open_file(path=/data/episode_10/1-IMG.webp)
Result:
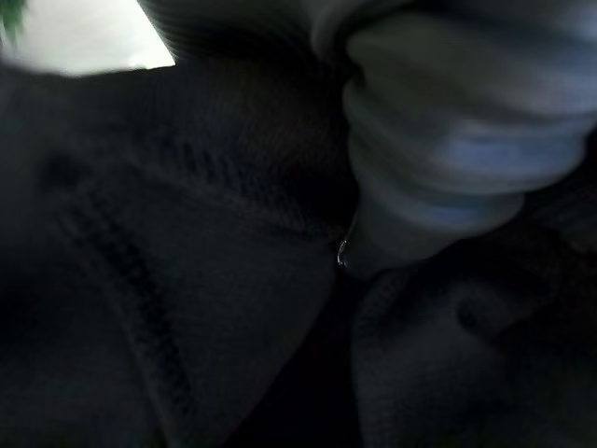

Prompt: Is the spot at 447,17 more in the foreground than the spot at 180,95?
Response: yes

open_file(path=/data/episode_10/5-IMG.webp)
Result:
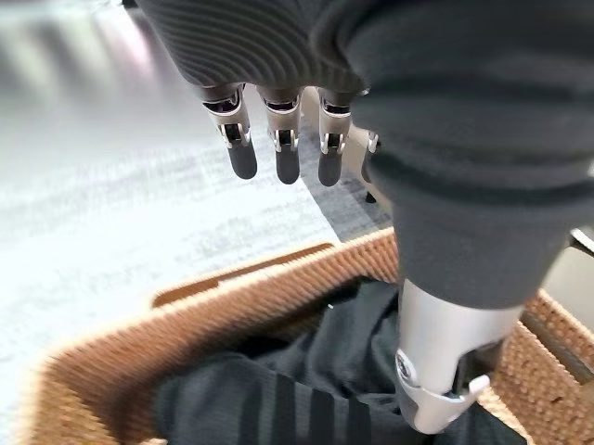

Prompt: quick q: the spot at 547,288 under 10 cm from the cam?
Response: no

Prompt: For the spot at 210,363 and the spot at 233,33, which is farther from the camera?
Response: In terms of distance to the camera, between the spot at 210,363 and the spot at 233,33 the larger belongs to the spot at 210,363.

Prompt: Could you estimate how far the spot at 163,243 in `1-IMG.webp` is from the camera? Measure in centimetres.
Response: The spot at 163,243 in `1-IMG.webp` has a depth from the camera of 6.4 cm.

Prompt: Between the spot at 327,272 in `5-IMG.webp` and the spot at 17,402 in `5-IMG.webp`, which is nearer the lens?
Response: Between the spot at 17,402 in `5-IMG.webp` and the spot at 327,272 in `5-IMG.webp`, the lens is nearest to the spot at 327,272 in `5-IMG.webp`.

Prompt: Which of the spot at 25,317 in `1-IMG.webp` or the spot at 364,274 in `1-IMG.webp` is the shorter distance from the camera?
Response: The spot at 25,317 in `1-IMG.webp` and the spot at 364,274 in `1-IMG.webp` differ in depth, and the closer of them is the spot at 25,317 in `1-IMG.webp`.

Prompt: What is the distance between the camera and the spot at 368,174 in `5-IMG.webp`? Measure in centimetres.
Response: The z-distance from the camera to the spot at 368,174 in `5-IMG.webp` is 6.5 cm.

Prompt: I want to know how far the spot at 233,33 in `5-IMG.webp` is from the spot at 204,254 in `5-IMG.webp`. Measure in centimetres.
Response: The estimated distance from the spot at 204,254 in `5-IMG.webp` to the spot at 233,33 in `5-IMG.webp` is 55.2 cm.

